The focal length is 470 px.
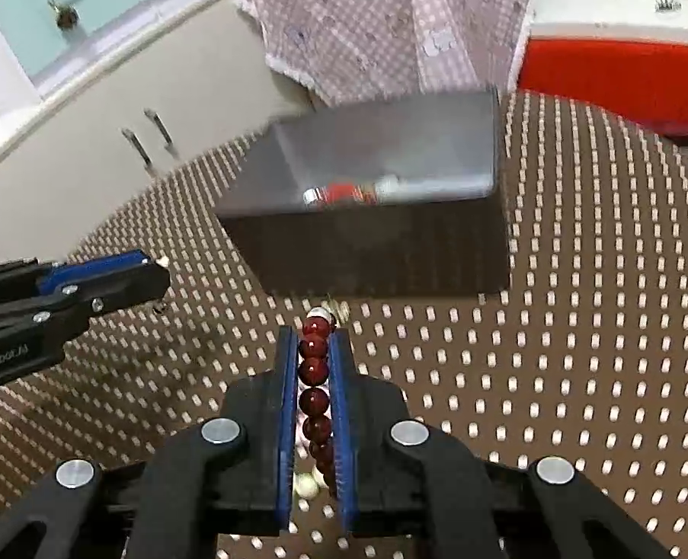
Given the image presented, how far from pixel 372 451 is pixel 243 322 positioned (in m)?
0.20

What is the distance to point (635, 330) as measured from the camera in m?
0.19

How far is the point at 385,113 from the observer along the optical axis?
255mm

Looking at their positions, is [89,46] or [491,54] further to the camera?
[491,54]

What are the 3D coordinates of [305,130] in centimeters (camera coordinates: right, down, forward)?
(-2.4, -9.3, 28.5)

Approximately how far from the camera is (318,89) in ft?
3.77

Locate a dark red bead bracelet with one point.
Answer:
[315, 377]

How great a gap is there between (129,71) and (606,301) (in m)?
0.92

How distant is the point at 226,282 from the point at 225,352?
5.7cm

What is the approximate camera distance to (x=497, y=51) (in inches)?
43.41

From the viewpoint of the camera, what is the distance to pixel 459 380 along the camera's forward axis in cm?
20.6

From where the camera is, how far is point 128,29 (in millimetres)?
854

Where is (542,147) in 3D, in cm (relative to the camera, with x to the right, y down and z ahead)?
(13.3, -8.4, 28.4)

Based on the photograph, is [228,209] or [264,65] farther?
[264,65]

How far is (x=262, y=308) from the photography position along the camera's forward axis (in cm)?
27.1

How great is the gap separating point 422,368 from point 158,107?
875mm

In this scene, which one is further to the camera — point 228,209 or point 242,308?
point 242,308

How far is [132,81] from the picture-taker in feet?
2.65
